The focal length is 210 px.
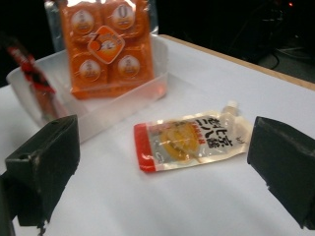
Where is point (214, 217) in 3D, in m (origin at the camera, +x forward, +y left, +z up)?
(0.226, -0.059, -0.103)

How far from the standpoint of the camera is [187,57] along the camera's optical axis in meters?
0.506

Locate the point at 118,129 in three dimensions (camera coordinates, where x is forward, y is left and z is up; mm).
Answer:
(337, 62, -18)

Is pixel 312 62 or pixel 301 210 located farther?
pixel 312 62

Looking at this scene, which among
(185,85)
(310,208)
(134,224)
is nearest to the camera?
(310,208)

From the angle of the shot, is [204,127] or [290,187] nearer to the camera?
[290,187]

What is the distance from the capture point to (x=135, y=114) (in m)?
0.362

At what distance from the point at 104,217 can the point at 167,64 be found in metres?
0.253

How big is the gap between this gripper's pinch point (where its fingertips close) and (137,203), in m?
0.160

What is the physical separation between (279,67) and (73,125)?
184.7 cm

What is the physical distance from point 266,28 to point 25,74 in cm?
174.8

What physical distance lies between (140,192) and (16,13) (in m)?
0.989

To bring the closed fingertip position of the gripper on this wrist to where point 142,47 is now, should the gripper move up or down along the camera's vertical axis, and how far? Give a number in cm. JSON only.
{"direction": "up", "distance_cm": 12.7}

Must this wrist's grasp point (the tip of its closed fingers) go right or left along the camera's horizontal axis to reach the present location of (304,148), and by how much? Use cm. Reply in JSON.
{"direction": "right", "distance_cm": 4.5}

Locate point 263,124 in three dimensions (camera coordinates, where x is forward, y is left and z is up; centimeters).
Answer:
(8.6, -4.1, -0.2)

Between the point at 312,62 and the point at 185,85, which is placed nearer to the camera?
the point at 185,85

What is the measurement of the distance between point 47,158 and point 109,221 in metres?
0.192

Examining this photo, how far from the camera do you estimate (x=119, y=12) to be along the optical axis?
1.119ft

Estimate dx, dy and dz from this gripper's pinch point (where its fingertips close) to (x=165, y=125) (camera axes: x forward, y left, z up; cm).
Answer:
(20.3, -1.1, -0.4)

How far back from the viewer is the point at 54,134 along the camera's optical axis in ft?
0.237

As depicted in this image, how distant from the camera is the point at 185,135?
0.959 feet

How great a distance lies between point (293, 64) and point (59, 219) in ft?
6.130

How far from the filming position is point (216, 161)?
27.7 centimetres

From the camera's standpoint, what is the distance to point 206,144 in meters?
0.283

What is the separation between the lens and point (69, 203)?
0.247 meters

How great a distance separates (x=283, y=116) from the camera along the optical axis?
0.333 metres

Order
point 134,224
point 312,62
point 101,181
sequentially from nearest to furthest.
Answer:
point 134,224 < point 101,181 < point 312,62
